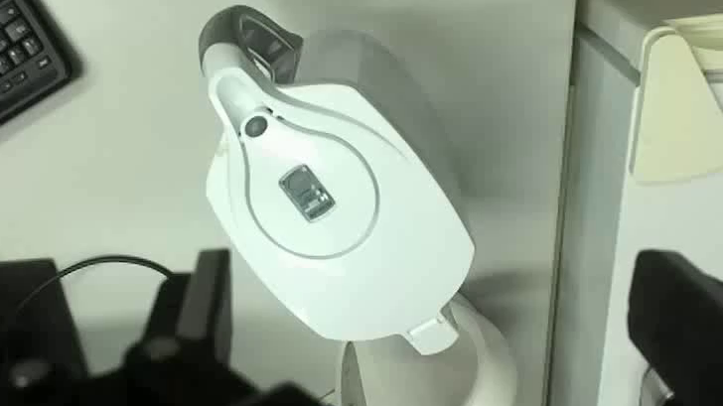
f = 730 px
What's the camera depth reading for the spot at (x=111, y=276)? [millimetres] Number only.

832

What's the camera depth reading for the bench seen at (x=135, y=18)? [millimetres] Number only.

705

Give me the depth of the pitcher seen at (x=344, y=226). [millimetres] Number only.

476

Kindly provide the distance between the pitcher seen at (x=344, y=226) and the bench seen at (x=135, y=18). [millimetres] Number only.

370

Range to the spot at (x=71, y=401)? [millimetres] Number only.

100

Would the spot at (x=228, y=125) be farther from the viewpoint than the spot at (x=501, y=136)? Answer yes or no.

no

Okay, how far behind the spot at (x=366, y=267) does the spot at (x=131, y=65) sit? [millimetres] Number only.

234

